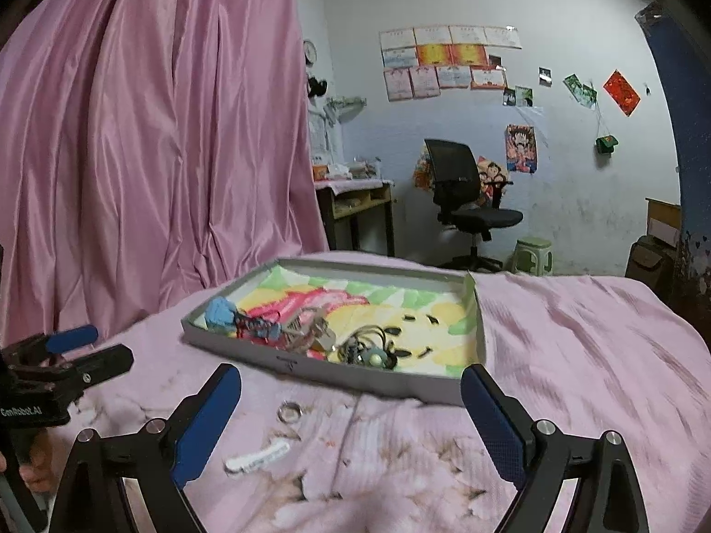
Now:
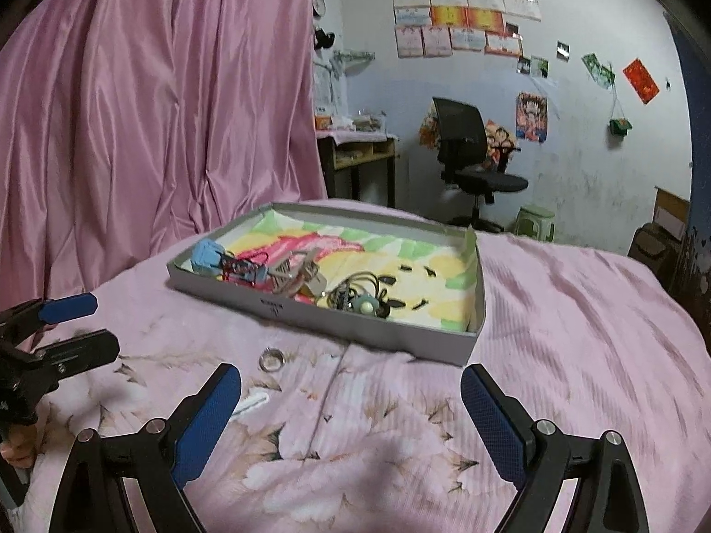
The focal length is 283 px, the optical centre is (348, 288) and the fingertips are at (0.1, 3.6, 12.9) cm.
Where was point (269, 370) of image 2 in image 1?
[288, 421]
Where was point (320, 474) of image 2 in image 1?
[343, 511]
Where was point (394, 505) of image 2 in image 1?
out of view
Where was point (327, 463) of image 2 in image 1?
[350, 501]
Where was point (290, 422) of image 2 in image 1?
[311, 468]
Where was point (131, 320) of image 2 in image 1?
[148, 374]
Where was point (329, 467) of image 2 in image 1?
[351, 504]
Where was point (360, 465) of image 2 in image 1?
[380, 500]
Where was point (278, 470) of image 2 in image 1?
[304, 510]
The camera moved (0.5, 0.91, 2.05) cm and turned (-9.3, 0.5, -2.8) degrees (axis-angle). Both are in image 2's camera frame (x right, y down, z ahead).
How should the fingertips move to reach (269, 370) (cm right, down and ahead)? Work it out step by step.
Match in image 1: (288, 421)
Lens distortion: too large to triangulate
Estimated depth ≈ 21.1 cm
Right of the camera ≈ -6.3 cm
Down from the camera ≈ 6.5 cm
From the fingertips = (right, down, depth) - fingertips = (-6.3, 6.5, 21.1) - (0.1, 3.6, 12.9) = (-6.4, 2.9, 8.2) cm
Between the fingers? no
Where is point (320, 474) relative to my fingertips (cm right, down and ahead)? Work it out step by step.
Match in image 1: (343, 511)
Lens distortion: too large to triangulate
Estimated depth ≈ 12.3 cm
Right of the camera ≈ -1.4 cm
Down from the camera ≈ 9.6 cm
From the fingertips = (right, down, depth) - fingertips = (-1.4, 9.6, 12.3) - (0.1, 3.6, 12.9) = (-1.5, 6.0, -0.6) cm
Between the fingers? no
